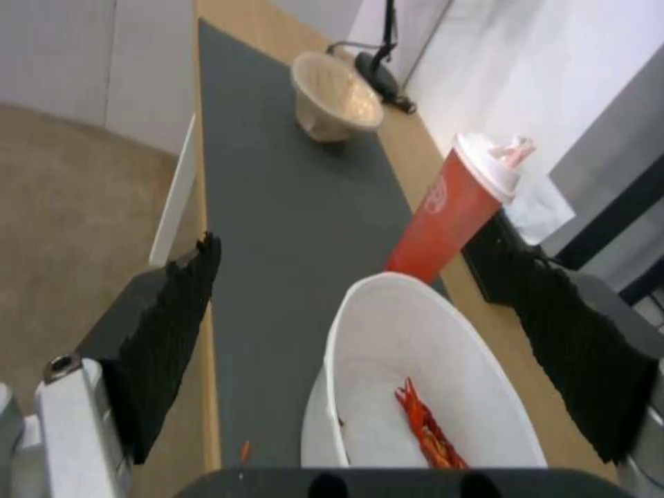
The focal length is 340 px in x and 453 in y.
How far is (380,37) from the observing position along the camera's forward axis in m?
1.232

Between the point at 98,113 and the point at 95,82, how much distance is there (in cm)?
10.0

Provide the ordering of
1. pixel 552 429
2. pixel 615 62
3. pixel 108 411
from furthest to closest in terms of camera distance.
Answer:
pixel 615 62 > pixel 552 429 > pixel 108 411

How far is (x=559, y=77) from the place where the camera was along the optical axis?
726 millimetres

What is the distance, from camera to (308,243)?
18.03 inches

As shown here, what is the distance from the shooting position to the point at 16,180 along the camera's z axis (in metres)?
1.069

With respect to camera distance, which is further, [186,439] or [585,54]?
[186,439]

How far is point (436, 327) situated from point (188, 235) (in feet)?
3.664

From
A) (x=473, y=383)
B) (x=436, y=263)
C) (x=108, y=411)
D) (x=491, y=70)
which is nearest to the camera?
(x=108, y=411)

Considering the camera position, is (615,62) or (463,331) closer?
(463,331)

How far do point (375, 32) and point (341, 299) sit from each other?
1.066 metres

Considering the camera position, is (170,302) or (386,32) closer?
(170,302)

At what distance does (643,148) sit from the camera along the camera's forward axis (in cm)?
74.5

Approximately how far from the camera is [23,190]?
106.5 cm

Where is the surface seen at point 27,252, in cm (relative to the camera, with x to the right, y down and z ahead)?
(-90.1, 0.9, 97.7)

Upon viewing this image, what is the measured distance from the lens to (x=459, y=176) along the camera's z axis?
15.28 inches

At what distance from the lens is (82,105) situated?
1.270 metres

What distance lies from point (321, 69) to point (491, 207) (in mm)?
382

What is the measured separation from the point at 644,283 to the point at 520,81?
709mm

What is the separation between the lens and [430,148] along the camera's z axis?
0.940 m

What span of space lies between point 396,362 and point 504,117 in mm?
663

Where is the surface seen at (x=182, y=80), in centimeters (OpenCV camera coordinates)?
(-58.6, -48.8, 129.5)

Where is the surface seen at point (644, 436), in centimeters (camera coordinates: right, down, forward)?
(6.8, 3.1, 7.2)
